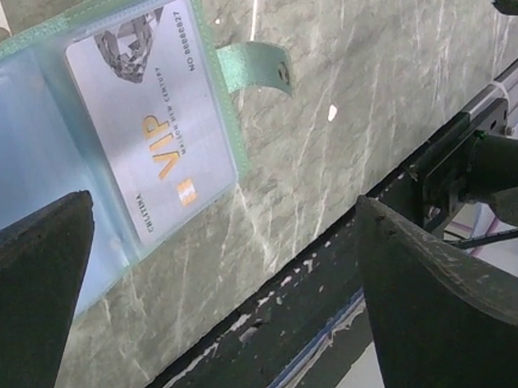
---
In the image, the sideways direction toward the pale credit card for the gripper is left.
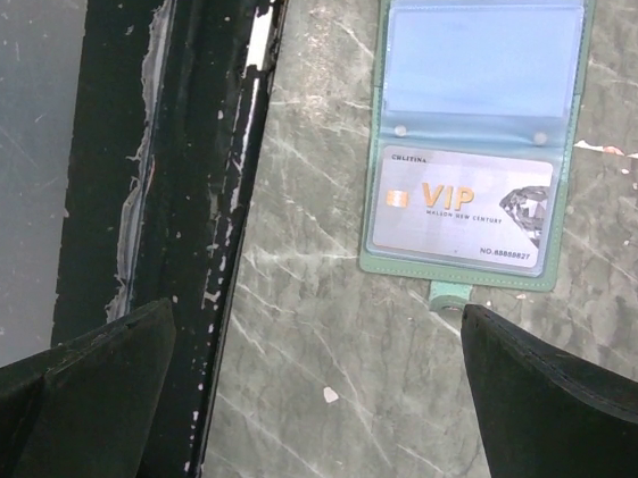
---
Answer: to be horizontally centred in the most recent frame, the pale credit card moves left.
